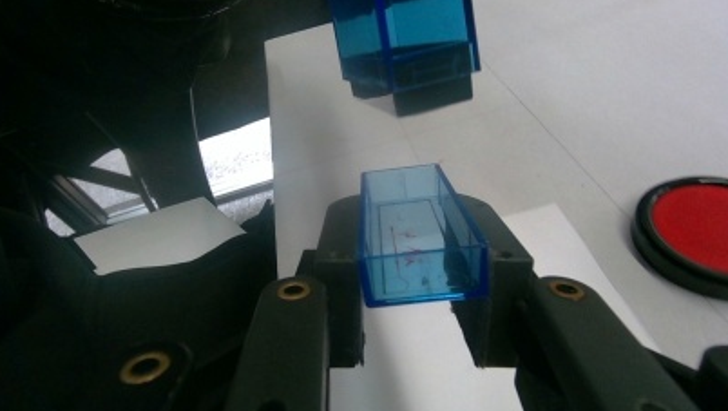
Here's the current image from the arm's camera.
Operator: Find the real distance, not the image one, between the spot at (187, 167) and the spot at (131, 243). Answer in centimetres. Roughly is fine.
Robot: Approx. 17 cm
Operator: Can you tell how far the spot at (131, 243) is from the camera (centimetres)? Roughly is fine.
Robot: Approx. 29 cm
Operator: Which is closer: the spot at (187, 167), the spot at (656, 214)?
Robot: The spot at (656, 214)
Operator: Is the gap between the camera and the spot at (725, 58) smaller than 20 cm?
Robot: No
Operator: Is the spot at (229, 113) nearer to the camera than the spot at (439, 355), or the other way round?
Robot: The spot at (439, 355)
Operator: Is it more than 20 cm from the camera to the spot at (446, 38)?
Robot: No
